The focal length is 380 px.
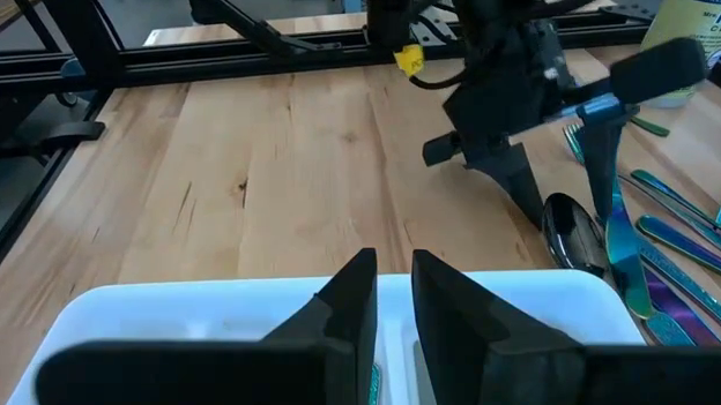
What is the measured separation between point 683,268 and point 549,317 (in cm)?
12.7

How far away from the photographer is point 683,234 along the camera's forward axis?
28.5cm

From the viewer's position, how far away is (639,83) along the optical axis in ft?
0.705

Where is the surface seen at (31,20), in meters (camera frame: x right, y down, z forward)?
(-1.393, -0.774, 1.580)

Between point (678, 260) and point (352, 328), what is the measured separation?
1.037 ft

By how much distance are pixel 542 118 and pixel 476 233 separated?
0.098 m

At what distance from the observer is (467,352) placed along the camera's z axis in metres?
0.066

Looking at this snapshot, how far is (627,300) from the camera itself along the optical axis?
249 mm

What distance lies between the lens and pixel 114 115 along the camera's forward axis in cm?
42.4

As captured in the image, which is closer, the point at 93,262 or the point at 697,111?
the point at 93,262

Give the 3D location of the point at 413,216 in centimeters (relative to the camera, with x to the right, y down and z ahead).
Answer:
(4.4, 1.1, 31.1)

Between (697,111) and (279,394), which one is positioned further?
(697,111)

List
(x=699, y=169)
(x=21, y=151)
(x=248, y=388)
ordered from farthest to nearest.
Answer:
(x=21, y=151), (x=699, y=169), (x=248, y=388)

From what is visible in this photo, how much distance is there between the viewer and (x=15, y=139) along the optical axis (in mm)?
401

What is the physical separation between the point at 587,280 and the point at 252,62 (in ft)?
1.410

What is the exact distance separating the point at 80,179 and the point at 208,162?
119 millimetres

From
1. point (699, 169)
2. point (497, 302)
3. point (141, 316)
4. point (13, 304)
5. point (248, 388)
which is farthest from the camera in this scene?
point (699, 169)

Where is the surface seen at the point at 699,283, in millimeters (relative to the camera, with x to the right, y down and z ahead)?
(237, 57, 260)

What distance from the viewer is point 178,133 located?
0.398 m

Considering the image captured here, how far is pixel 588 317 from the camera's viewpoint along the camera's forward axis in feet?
0.694

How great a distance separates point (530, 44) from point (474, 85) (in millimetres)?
42

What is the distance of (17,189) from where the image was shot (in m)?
0.343

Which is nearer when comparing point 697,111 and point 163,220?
point 163,220
